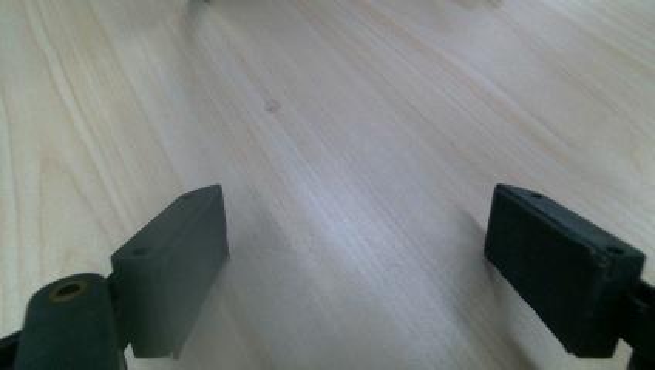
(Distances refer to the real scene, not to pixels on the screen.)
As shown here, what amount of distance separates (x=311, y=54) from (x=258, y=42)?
2.5cm

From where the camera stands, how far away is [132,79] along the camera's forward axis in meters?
0.140

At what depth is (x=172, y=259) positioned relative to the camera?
0.205 feet

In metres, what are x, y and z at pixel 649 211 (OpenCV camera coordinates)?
(0.106, 0.009, 0.110)

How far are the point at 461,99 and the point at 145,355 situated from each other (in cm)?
13.0

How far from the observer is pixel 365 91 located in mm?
136

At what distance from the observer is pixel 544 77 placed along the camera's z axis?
13.8 centimetres

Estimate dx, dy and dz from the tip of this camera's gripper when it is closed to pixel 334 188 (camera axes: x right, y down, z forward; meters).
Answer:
(-0.006, -0.005, 0.003)

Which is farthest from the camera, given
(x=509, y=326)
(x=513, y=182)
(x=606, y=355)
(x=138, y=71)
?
(x=138, y=71)

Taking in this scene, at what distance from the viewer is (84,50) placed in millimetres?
149

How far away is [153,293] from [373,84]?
0.110 metres

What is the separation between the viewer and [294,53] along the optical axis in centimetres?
14.7

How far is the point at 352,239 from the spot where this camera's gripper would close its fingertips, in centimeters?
1.2

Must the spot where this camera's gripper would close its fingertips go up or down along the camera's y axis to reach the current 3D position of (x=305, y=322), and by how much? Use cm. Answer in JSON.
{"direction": "down", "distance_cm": 3.3}

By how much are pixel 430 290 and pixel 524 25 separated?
0.133m

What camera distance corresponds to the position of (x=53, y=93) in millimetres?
136

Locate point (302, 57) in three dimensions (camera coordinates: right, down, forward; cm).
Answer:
(-1.1, -5.5, 14.5)

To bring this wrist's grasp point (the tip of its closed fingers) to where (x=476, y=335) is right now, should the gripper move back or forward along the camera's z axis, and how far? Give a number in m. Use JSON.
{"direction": "back", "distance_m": 0.019}

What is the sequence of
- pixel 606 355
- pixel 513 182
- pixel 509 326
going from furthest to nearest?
pixel 513 182, pixel 509 326, pixel 606 355

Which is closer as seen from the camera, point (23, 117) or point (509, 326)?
point (509, 326)

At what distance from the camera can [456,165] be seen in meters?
0.119

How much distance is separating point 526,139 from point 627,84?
0.056 m

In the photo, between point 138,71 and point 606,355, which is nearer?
point 606,355

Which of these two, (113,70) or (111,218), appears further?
(113,70)

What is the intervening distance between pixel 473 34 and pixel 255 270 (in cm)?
13.8

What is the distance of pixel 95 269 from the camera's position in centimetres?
10.2

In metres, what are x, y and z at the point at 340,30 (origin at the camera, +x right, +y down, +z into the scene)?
(0.006, -0.071, 0.154)
